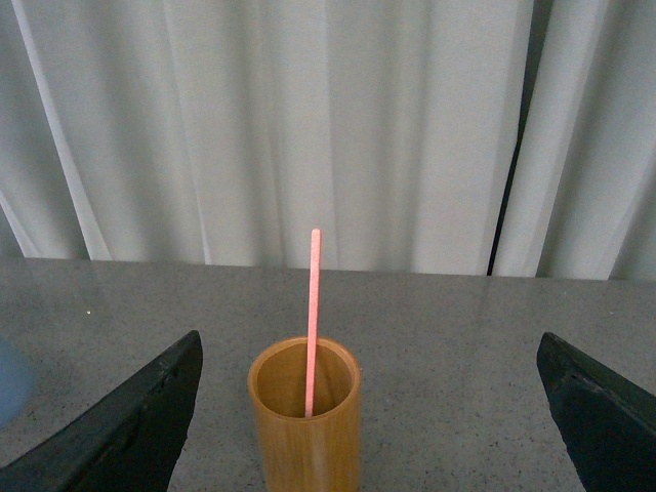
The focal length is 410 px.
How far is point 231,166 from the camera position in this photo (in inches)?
22.99

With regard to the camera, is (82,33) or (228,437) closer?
(228,437)

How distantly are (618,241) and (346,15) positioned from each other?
494 millimetres

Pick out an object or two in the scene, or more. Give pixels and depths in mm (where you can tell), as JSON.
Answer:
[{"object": "holder", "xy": [304, 419], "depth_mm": 261}, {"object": "blue cup", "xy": [11, 379]}]

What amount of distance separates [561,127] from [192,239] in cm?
57.5

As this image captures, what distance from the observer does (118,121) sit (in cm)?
57.9

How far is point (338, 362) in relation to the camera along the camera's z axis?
314 millimetres

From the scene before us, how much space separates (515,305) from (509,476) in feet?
0.868

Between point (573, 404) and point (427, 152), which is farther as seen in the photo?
point (427, 152)

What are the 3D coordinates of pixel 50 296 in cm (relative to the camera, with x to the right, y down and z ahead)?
(-41.8, 6.9, 60.8)

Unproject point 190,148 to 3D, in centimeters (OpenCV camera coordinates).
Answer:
(-19.2, -14.3, 56.5)

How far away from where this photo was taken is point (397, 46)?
50.8 centimetres

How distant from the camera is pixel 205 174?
59.0cm

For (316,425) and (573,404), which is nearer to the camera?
(573,404)

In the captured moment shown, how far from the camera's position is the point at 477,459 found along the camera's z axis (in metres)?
0.372

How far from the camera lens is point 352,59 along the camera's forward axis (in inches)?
19.70

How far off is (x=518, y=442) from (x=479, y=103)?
387 mm

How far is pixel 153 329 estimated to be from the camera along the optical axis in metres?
0.540
